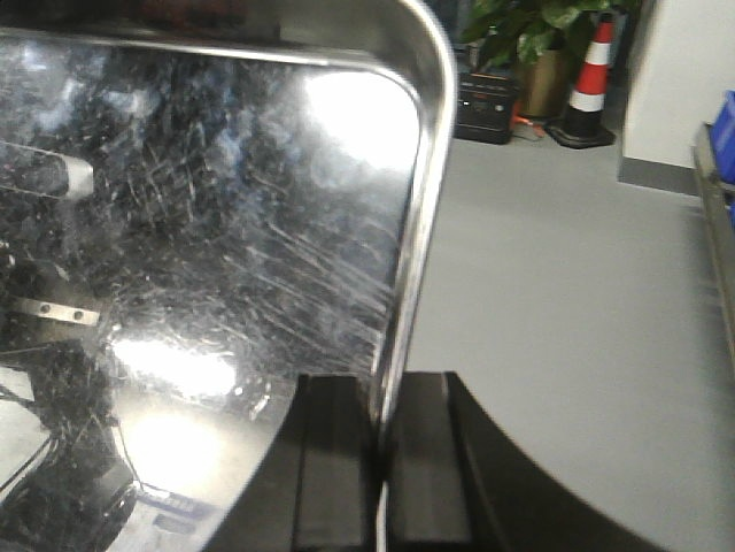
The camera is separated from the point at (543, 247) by 79.7 inches.
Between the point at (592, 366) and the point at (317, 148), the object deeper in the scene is the point at (592, 366).
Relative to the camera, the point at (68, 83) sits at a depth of 8.3 inches.
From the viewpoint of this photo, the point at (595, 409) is 56.2 inches away.
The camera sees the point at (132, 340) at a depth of 7.6 inches.
